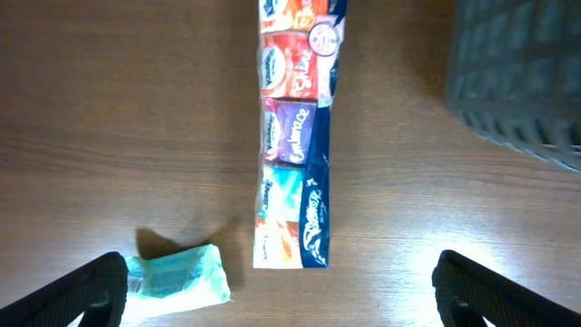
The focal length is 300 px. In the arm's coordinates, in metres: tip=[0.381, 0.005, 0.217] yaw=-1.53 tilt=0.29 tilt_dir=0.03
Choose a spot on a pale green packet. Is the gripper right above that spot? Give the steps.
Pale green packet: at (176, 282)
Spot straight below the gripper: (289, 172)
Gap right in the image: about -0.118 m
Gap up in the image: about -0.124 m
Image right, in the arm's axes = (cos(yaw), sin(yaw)) = (cos(-1.53), sin(-1.53)) = (0.041, -0.999)
Image up, in the arm's axes = (-sin(yaw), cos(yaw)) = (0.999, 0.041)
Move = gap right * image right + gap up * image up = -0.118 * (0.041, -0.999) + (-0.124) * (0.999, 0.041) = (-0.129, 0.113) m
Goal = tip + move = (0.381, 0.005) + (-0.129, 0.113) = (0.252, 0.118) m
Distance to move = sqrt((-0.129)^2 + 0.113^2) = 0.171 m
Lined up (within 0.02 m)? 0.171 >= 0.02, so no
